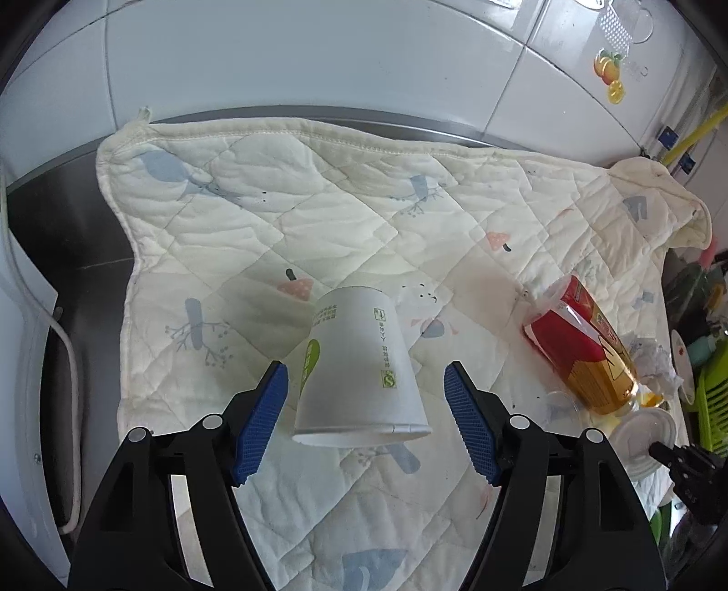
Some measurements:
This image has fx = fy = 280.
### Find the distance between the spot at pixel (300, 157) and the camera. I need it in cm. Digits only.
16.8

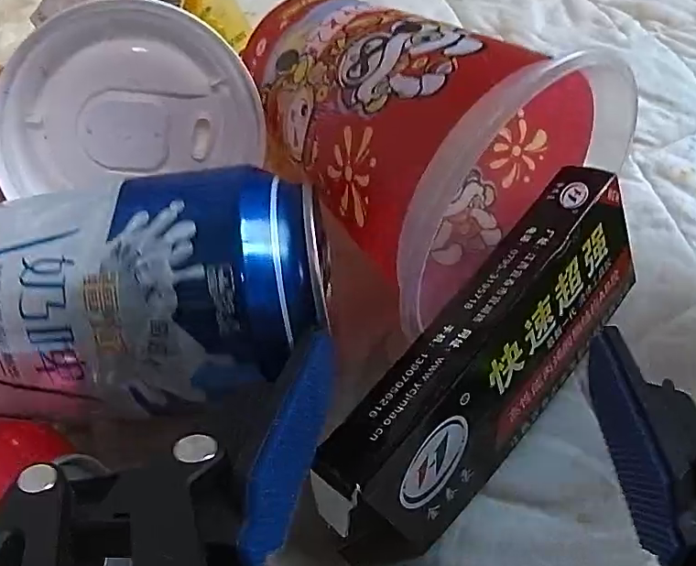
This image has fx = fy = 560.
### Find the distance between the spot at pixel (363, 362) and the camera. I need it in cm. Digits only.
17.0

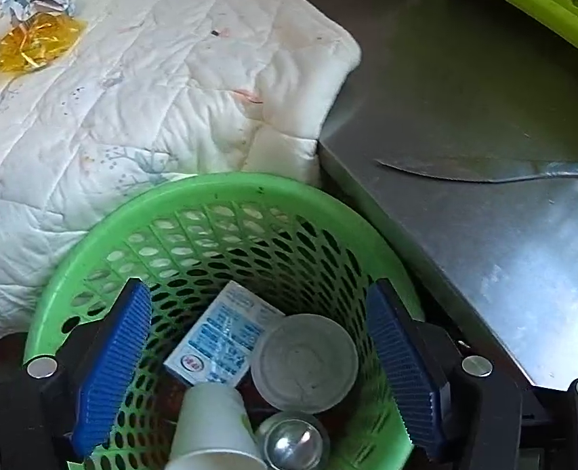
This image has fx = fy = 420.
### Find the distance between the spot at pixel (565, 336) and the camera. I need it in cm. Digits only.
19.1

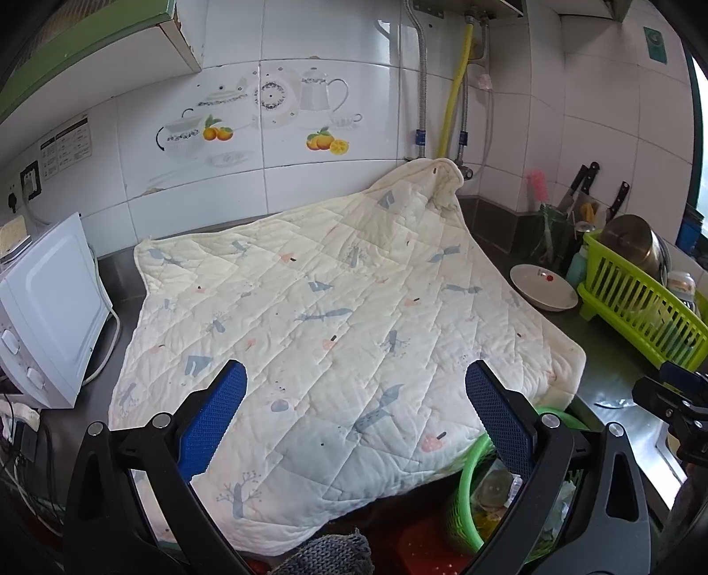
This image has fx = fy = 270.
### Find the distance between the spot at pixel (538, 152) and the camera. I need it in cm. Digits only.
59.2

